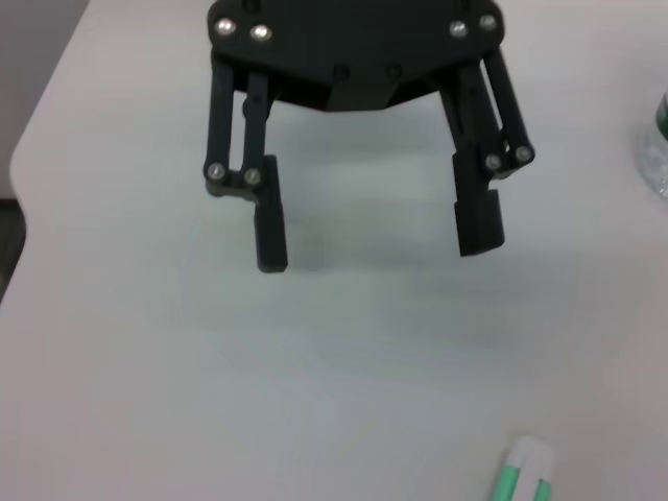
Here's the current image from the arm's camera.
Which has the larger depth value, point <48, 359> or point <143, 56>?
=> Point <143, 56>
Depth reading at point <30, 290>?
=> 25.2 centimetres
Compute the depth of point <195, 100> in camera coordinates.
=> 33.4 centimetres
How far back is point <190, 30> relative to point <165, 290>, as seen by the camera?
=> 12.6 centimetres
What distance is point <511, 302> from the camera at?
=> 25.2 centimetres
Now find how far point <48, 359> is from point <143, 56>.
=> 19.7 centimetres
